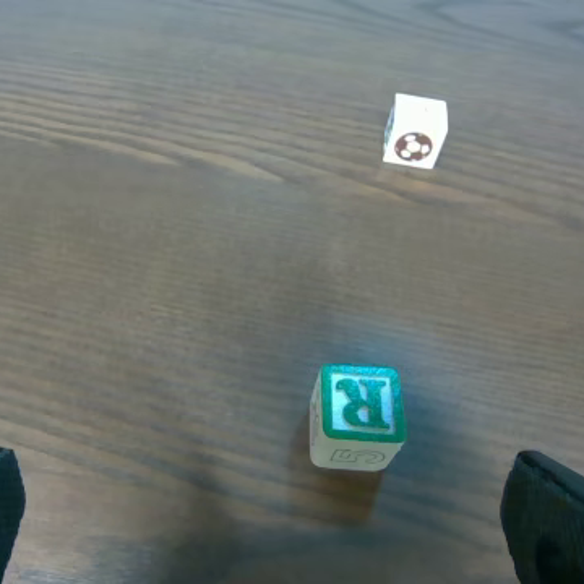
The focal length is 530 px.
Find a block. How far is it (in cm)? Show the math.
Location: (419, 120)
Edge pixels: (410, 166), (422, 97)
Apparent size = √((422 − 410)² + (166 − 97)²) = 70 px
True size ≈ 4.0 cm
Depth = focal length × true size / apparent size = 530 × 4.0 / 70 = 30.3 cm
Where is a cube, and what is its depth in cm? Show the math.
Location: (357, 420)
Edge pixels: (357, 367), (357, 469)
Apparent size = 469 − 367 = 102 px
True size ≈ 3.9 cm
Depth = focal length × true size / apparent size = 530 × 3.9 / 102 = 20.3 cm
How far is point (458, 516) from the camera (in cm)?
20.0
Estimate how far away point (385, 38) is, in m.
0.41
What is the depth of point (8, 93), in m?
0.34
